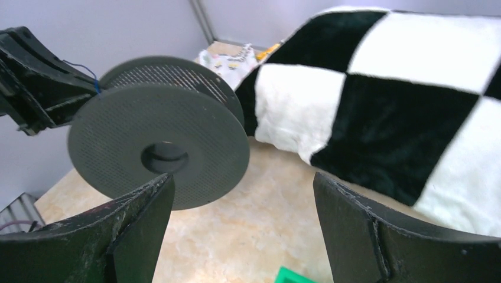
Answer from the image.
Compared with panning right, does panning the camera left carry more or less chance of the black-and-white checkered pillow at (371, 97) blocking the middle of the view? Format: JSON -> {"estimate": "less"}
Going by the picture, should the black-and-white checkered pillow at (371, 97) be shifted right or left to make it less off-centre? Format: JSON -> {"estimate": "left"}
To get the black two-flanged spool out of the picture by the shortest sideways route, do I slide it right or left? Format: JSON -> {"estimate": "left"}
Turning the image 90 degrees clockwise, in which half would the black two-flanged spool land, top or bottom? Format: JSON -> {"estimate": "top"}
